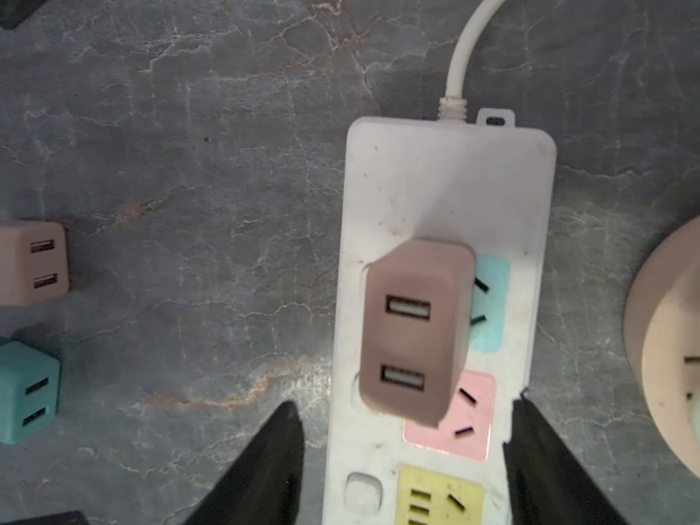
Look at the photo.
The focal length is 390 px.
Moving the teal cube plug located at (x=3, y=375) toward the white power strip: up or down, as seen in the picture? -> up
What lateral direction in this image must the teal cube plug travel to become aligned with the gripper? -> right
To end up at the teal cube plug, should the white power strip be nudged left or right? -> left
